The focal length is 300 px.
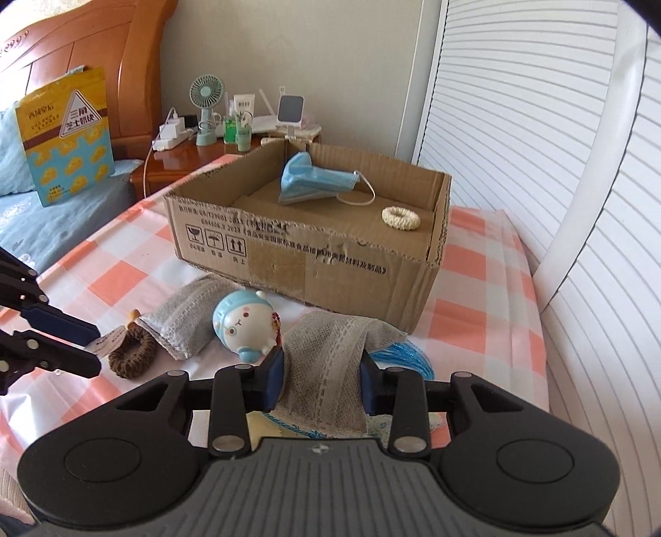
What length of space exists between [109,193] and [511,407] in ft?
2.706

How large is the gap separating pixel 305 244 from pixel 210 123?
29.78 inches

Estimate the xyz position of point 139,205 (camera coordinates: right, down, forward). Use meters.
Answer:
(-0.271, -0.117, 0.395)

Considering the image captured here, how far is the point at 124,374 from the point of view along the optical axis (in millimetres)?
192

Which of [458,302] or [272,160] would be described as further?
[272,160]

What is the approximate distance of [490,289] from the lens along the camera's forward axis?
12.22 inches

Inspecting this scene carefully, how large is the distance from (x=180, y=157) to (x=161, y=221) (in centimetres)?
45.8

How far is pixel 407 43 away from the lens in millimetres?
742

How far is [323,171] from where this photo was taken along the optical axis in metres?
0.354

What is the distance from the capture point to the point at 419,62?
77.2 centimetres

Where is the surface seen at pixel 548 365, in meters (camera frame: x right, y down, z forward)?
(0.299, 0.107, 0.310)

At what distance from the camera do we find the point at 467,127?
24.01 inches

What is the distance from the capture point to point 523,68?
14.15 inches

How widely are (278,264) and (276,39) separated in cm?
90.8

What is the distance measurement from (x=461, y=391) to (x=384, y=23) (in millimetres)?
1072

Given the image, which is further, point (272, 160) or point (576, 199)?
point (272, 160)

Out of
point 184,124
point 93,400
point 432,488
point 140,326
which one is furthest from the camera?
point 184,124

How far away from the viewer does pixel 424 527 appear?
0.108ft

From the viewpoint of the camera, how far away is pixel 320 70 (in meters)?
0.821

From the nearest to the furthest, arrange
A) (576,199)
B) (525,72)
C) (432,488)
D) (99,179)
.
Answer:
1. (432,488)
2. (576,199)
3. (525,72)
4. (99,179)

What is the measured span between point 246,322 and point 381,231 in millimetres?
211

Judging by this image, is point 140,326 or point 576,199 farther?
point 576,199

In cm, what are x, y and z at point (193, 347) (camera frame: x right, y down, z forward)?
(-9.5, 4.8, 21.6)
